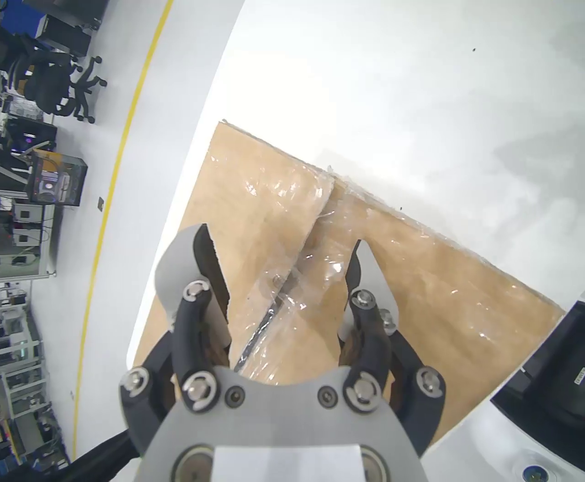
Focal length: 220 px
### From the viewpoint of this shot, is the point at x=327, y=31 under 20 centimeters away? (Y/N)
N

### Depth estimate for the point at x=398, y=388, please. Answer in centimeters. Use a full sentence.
Looking through the camera, the point at x=398, y=388 is about 6.8 centimeters away.

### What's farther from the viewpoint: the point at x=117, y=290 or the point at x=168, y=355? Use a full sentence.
Between the point at x=117, y=290 and the point at x=168, y=355, the one lying at greater depth is the point at x=117, y=290.

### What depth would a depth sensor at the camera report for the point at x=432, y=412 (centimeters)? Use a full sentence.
In camera coordinates, the point at x=432, y=412 has a depth of 6.2 centimeters.

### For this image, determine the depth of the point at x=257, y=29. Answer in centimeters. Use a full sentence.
From where the picture was taken, the point at x=257, y=29 is about 35.3 centimeters away.

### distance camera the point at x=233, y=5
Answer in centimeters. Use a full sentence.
Looking through the camera, the point at x=233, y=5 is about 115.8 centimeters away.

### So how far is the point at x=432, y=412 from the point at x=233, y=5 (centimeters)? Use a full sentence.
Between the point at x=432, y=412 and the point at x=233, y=5, the distance is 182.3 centimeters.

